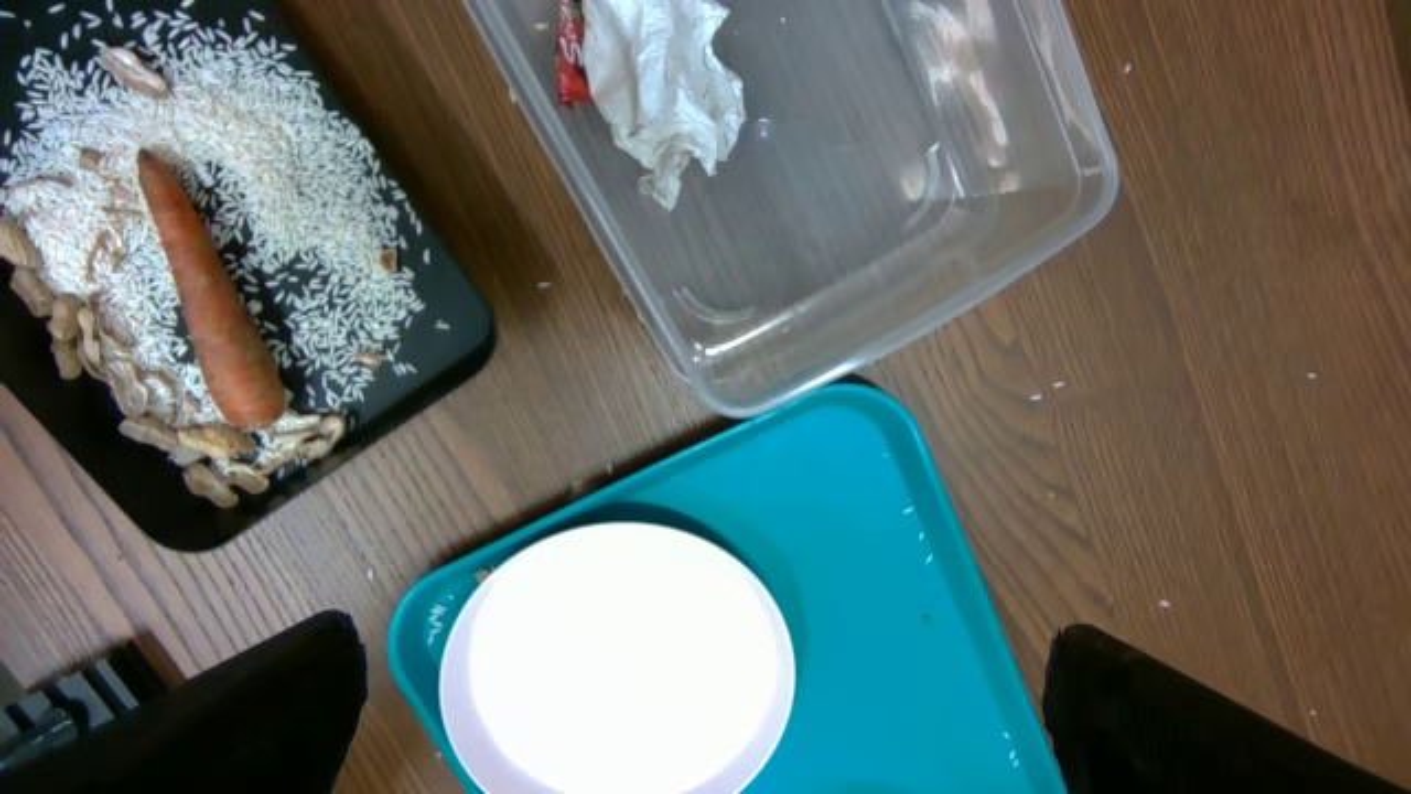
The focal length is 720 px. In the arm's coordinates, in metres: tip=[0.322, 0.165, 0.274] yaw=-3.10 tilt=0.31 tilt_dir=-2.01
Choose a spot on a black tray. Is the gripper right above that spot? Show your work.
Black tray: pixel (135, 473)
Spot straight below the gripper: (626, 369)
Error right in the picture ≈ -0.230 m
Error up in the picture ≈ -0.045 m
Picture right, in the arm's axes = (cos(yaw), sin(yaw)) = (cos(-3.10), sin(-3.10)) = (-0.999, -0.042)
Picture up, in the arm's axes = (-sin(yaw), cos(yaw)) = (0.042, -0.999)
Move = error right · picture right + error up · picture up = -0.230 · (-0.999, -0.042) + (-0.045) · (0.042, -0.999) = (0.228, 0.055) m
Target = tip + move = (0.322, 0.165) + (0.228, 0.055) = (0.550, 0.220) m
Distance to move = √(0.228² + 0.055²) = 0.235 m
Lined up (within 0.02 m)? 0.235 ≥ 0.02, so no
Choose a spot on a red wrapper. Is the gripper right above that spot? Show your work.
Red wrapper: pixel (576, 95)
Spot straight below the gripper: (626, 369)
Error right in the picture ≈ -0.022 m
Error up in the picture ≈ 0.127 m
Picture right, in the arm's axes = (cos(yaw), sin(yaw)) = (cos(-3.10), sin(-3.10)) = (-0.999, -0.042)
Picture up, in the arm's axes = (-sin(yaw), cos(yaw)) = (0.042, -0.999)
Move = error right · picture right + error up · picture up = -0.022 · (-0.999, -0.042) + 0.127 · (0.042, -0.999) = (0.027, -0.126) m
Target = tip + move = (0.322, 0.165) + (0.027, -0.126) = (0.349, 0.039) m
Distance to move = √(0.027² + (-0.126)²) = 0.129 m
Lined up (within 0.02 m)? 0.129 ≥ 0.02, so no
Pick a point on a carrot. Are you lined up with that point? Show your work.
Carrot: pixel (232, 353)
Spot straight below the gripper: (626, 369)
Error right in the picture ≈ -0.173 m
Error up in the picture ≈ 0.012 m
Picture right, in the arm's axes = (cos(yaw), sin(yaw)) = (cos(-3.10), sin(-3.10)) = (-0.999, -0.042)
Picture up, in the arm's axes = (-sin(yaw), cos(yaw)) = (0.042, -0.999)
Move = error right · picture right + error up · picture up = -0.173 · (-0.999, -0.042) + 0.012 · (0.042, -0.999) = (0.173, -0.005) m
Target = tip + move = (0.322, 0.165) + (0.173, -0.005) = (0.495, 0.160) m
Distance to move = √(0.173² + (-0.005)²) = 0.173 m
Lined up (within 0.02 m)? 0.173 ≥ 0.02, so no
